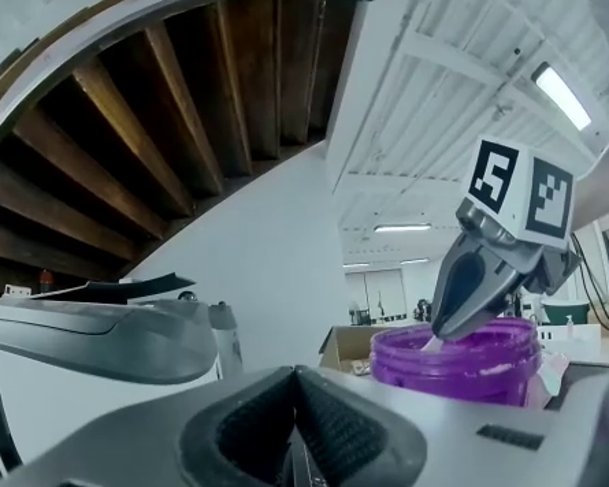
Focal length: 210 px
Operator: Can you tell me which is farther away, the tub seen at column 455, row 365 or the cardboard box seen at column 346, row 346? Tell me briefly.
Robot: The cardboard box is further away.
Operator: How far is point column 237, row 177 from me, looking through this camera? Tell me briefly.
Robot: I'd say 5.1 ft.
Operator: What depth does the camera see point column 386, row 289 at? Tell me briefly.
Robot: Approximately 15.5 ft.
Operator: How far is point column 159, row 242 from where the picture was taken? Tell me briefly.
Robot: Its depth is about 4.3 ft.
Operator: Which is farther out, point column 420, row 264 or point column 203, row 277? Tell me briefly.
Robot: Point column 420, row 264 is further.
